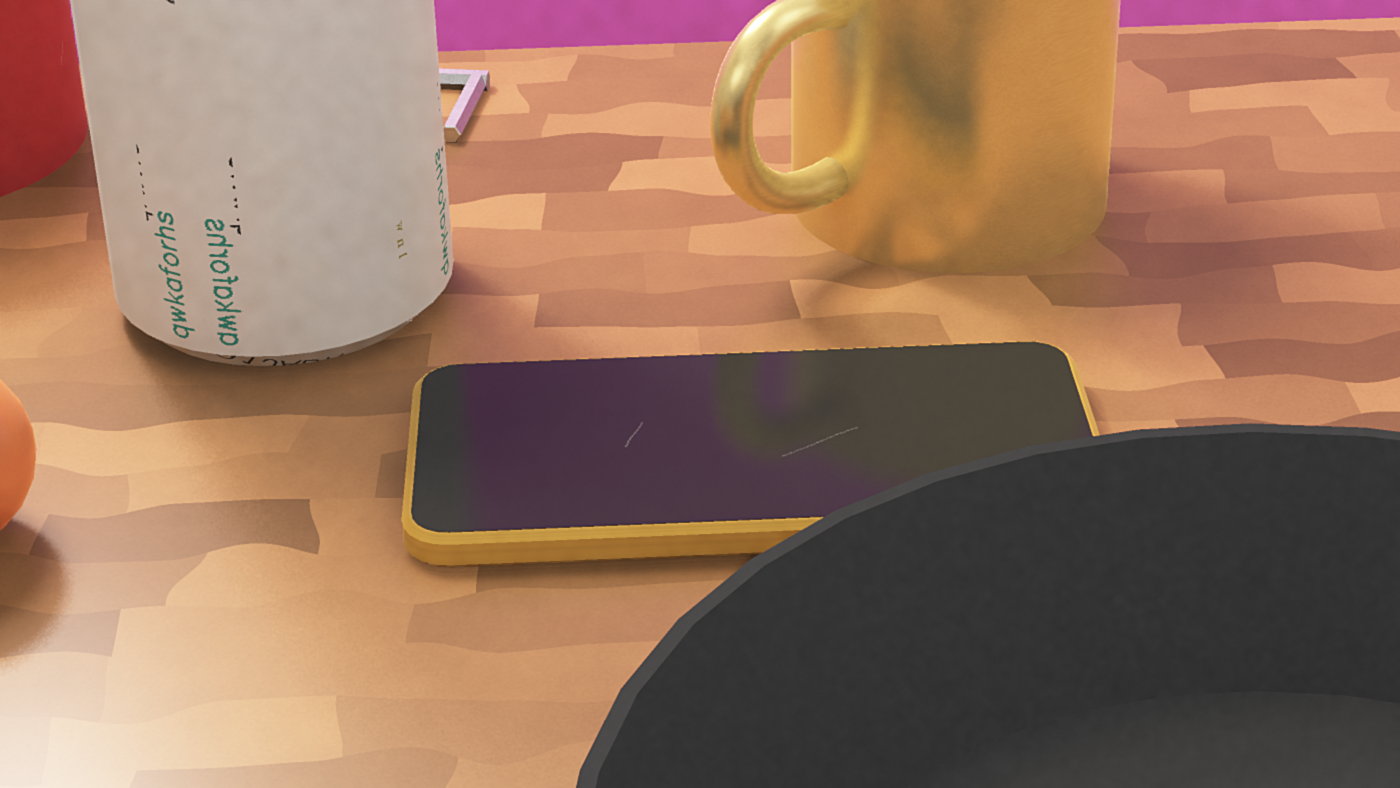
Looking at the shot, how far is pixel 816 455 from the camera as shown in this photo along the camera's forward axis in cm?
55.2

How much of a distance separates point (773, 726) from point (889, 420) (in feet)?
0.42

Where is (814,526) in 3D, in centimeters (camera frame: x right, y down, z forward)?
(2.0, 2.3, 46.4)

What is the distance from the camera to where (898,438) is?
0.56 metres

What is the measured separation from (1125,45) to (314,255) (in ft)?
0.88

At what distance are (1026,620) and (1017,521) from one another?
1.8 cm

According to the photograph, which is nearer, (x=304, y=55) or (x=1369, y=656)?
(x=1369, y=656)

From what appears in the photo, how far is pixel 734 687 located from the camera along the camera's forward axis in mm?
444

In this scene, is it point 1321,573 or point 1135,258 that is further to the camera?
point 1135,258

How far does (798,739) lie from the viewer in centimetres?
45.2

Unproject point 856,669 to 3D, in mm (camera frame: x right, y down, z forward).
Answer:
(27, 48, 463)

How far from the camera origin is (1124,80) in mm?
728

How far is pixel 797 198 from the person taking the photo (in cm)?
62.5

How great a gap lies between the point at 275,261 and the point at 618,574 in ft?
0.37

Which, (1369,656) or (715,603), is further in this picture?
(1369,656)

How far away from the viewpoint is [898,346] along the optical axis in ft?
1.94

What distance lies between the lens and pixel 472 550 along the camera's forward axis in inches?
20.88
